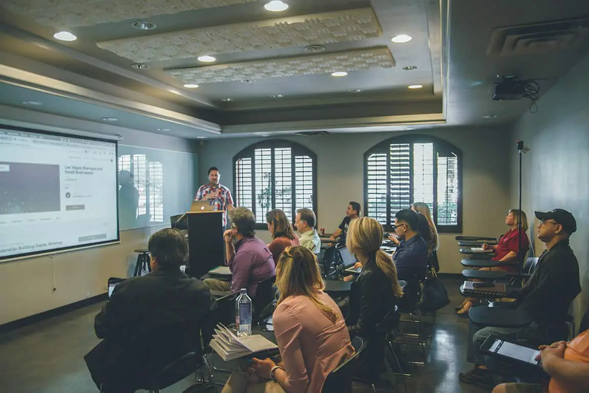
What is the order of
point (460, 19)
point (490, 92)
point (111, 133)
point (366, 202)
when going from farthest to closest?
point (366, 202) → point (111, 133) → point (490, 92) → point (460, 19)

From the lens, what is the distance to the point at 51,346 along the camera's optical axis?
14.9 ft

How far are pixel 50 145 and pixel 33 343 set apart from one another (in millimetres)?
2396

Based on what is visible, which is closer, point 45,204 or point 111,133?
point 45,204

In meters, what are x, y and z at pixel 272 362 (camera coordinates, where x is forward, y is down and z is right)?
(2.16, 0.81, -0.11)

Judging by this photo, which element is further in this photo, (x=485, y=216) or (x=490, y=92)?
(x=485, y=216)

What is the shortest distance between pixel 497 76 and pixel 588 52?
81cm

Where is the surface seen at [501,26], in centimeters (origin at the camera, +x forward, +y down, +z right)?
(256, -98, 119)

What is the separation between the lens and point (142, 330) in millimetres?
2291

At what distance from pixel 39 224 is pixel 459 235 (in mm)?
6383

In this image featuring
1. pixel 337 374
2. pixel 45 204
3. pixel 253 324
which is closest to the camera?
pixel 337 374

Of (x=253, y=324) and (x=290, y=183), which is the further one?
(x=290, y=183)

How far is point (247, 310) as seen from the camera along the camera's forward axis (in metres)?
2.63

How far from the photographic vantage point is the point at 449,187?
775 centimetres

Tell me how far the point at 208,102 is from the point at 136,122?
1277 millimetres

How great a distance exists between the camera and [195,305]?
2.43 metres

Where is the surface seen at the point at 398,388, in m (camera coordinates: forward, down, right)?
(3.50, 1.51, 0.82)

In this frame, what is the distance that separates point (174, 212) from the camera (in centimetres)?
822

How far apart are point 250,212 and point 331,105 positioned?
4.00 m

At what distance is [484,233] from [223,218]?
4.46m

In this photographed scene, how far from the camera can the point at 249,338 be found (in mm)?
2314

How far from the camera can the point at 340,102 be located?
283 inches

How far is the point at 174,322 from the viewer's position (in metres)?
2.35
